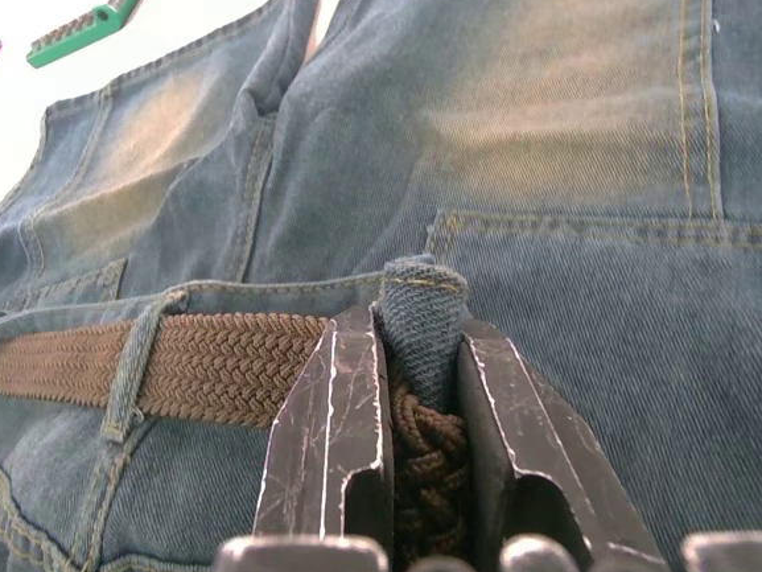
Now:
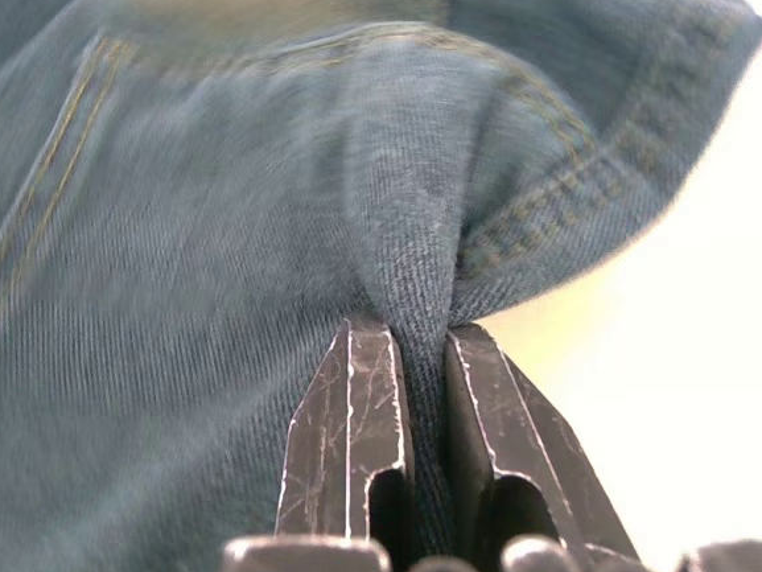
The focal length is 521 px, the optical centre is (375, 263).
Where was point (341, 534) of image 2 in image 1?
on the gripper
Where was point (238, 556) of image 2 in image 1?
on the gripper
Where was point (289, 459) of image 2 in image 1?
on the gripper
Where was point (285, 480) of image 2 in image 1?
on the gripper
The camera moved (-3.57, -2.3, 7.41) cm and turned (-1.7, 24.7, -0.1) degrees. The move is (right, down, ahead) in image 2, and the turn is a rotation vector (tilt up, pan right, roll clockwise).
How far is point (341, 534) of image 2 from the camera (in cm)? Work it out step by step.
Match in image 1: it moves with the camera, so can't triangulate
Depth by eye ≈ 5.4 cm
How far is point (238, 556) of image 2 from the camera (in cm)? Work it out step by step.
Match in image 1: it moves with the camera, so can't triangulate
Depth by eye ≈ 5.0 cm
